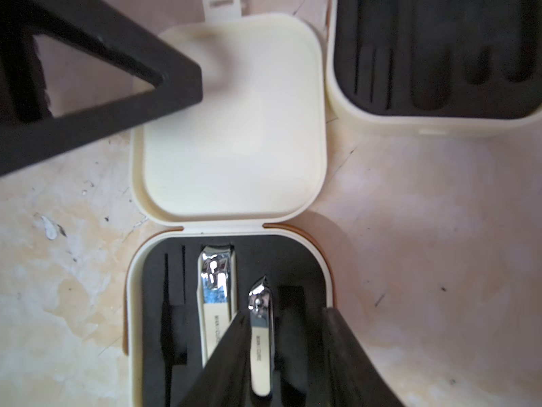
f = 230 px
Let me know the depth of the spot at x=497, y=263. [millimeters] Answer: 113 mm.
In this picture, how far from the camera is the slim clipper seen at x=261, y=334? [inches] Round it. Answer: 5 in.
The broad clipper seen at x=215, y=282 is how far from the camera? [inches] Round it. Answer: 5 in.
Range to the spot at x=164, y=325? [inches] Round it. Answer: 5 in.
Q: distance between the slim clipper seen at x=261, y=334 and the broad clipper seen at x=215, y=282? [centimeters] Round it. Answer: 3 cm.
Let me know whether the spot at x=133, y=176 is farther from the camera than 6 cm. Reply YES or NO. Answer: YES.
